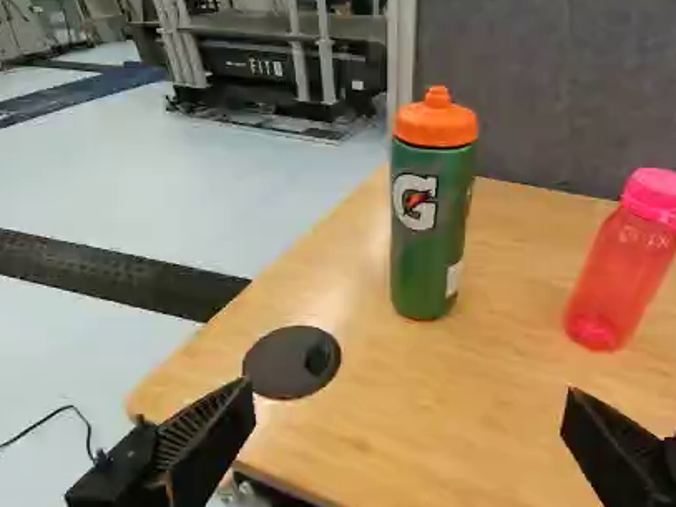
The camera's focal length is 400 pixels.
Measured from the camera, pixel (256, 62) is two hundred ninety-one centimetres away.
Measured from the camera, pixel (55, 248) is two hundred five centimetres away.
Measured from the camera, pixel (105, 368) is one hundred thirty-nine centimetres away.
